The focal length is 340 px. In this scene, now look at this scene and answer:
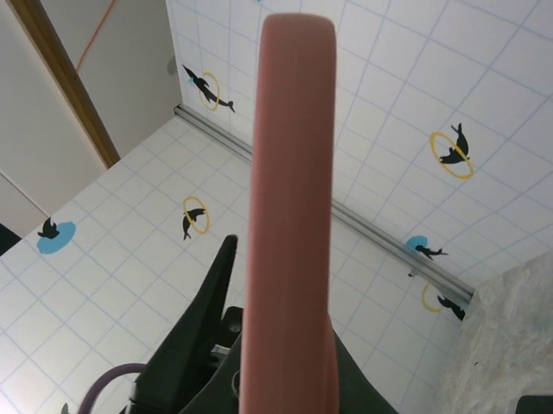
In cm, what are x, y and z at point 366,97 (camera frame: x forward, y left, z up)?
(62.3, -16.1, 20.3)

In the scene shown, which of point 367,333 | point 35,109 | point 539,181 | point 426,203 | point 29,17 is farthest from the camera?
point 35,109

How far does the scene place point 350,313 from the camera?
79.6 centimetres

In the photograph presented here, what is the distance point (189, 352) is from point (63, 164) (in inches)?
92.38

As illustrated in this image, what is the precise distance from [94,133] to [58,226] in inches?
59.09

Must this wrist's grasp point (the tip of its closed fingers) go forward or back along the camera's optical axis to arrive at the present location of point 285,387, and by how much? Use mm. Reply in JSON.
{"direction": "back", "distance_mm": 57}

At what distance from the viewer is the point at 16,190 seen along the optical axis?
1.927 metres

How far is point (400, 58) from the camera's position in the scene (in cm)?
53.3

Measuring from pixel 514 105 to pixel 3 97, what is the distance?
2.033m

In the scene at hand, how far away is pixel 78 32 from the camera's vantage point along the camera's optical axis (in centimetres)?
169.4

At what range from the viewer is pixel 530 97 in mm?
462

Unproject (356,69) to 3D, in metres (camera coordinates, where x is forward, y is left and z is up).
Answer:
(0.594, -0.135, 0.244)

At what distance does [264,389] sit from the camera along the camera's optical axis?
38 millimetres

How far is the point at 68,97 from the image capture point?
1825 mm

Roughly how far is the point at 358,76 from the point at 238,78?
0.310m

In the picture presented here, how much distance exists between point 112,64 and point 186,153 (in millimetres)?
1370

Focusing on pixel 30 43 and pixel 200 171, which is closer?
pixel 200 171

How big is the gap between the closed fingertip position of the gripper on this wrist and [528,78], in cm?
52.7

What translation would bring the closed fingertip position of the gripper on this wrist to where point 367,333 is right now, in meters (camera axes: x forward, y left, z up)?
(0.683, -0.201, -0.256)

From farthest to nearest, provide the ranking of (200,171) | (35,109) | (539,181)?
(35,109), (200,171), (539,181)

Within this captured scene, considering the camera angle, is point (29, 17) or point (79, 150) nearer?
point (29, 17)

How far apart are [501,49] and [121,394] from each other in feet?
2.757

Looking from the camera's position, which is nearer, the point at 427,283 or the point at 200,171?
the point at 427,283

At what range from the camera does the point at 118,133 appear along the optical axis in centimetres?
225.5

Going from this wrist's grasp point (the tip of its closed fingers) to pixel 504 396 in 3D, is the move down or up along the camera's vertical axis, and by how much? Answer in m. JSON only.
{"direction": "down", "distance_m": 0.236}

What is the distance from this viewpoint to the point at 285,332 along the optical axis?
0.039 metres

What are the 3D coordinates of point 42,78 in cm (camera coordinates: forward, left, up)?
(168.2, 119.3, 65.2)
